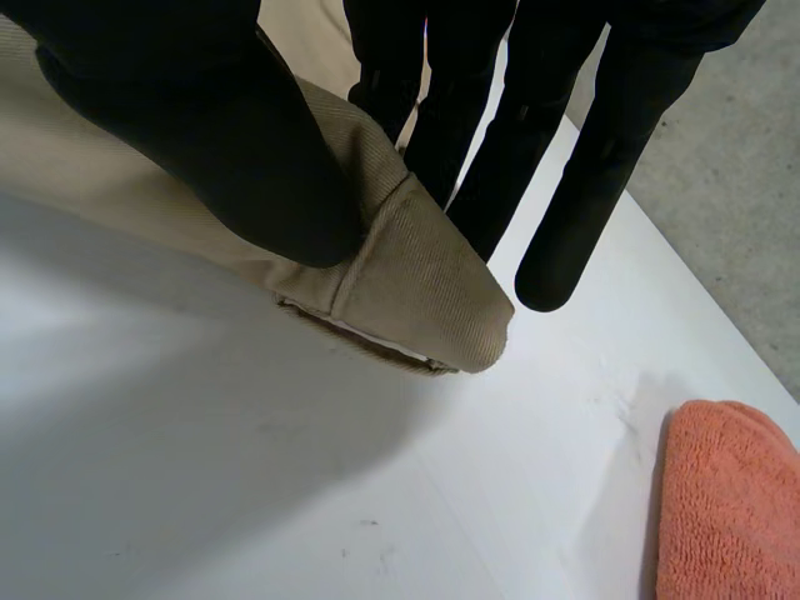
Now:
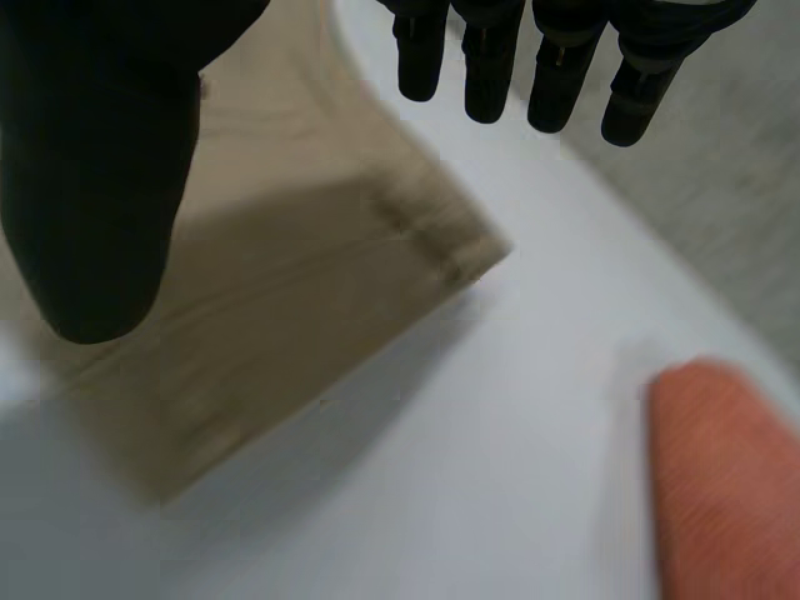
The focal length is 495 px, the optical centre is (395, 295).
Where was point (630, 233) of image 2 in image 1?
[678, 280]
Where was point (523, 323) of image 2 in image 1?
[549, 330]
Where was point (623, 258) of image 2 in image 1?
[665, 300]
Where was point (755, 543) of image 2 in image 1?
[750, 570]
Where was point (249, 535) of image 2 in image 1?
[262, 432]
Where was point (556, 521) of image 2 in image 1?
[549, 509]
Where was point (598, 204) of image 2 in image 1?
[648, 247]
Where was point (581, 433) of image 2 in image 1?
[590, 440]
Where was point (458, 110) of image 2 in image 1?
hidden
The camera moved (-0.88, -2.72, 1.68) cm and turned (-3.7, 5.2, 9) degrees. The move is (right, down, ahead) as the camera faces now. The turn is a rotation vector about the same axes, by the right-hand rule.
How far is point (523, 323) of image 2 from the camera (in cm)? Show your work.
Same point in image 1: (549, 330)
Lens distortion: small
With the camera's turn undone = (549, 330) rotated by (3.7, -5.2, -9) degrees = (502, 277)
Shift in y = 277 - 323 = -46 px
Pixels from centre = 277 - 295 = -18 px
Depth = (focal length · move down - pixels from centre · move ahead) / shift = (495 · (-2.72) - (-18) · 1.68) / (-46) = (-1346.4 - (-30.24)) / (-46) = -1316.16 / (-46) = 28.6 cm
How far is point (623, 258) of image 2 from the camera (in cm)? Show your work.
Same point in image 1: (665, 300)
Lens distortion: small
With the camera's turn undone = (665, 300) rotated by (3.7, -5.2, -9) degrees = (606, 231)
Shift in y = 231 - 258 = -27 px
Pixels from centre = 231 - 295 = -64 px
Depth = (focal length · move down - pixels from centre · move ahead) / shift = (495 · (-2.72) - (-64) · 1.68) / (-27) = (-1346.4 - (-107.52)) / (-27) = -1238.88 / (-27) = 45.9 cm
